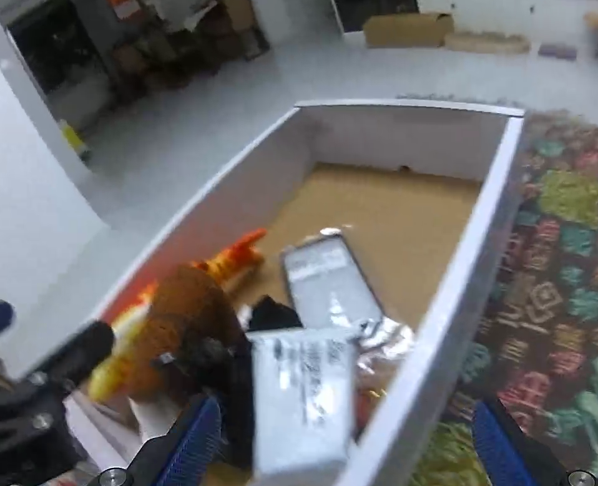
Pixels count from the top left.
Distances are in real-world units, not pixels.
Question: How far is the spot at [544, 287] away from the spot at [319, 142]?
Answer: ~13.8 inches

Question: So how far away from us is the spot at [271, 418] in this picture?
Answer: ~9.4 inches

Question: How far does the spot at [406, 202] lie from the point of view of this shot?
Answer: ~17.0 inches

